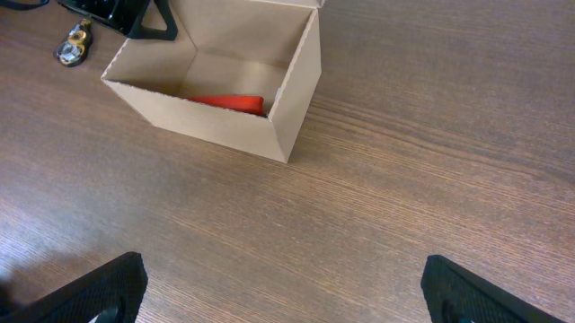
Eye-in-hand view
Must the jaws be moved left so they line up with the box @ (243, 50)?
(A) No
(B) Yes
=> B
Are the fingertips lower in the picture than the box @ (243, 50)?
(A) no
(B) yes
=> B
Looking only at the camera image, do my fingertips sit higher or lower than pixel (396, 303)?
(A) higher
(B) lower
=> A
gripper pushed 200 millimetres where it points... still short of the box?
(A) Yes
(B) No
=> A
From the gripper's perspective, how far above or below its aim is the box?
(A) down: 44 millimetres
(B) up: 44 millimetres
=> B
